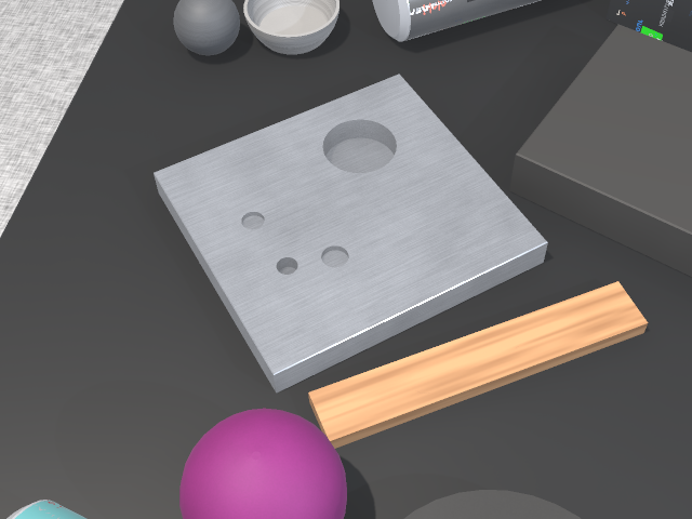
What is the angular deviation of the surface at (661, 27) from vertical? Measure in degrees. 0
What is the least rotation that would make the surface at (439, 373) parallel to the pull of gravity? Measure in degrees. 90
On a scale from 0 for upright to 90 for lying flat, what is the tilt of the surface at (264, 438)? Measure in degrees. 77
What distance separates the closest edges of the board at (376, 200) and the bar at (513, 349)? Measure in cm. 1.2
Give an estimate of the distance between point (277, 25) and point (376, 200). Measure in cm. 16.8
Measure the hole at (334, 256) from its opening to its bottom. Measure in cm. 0.4
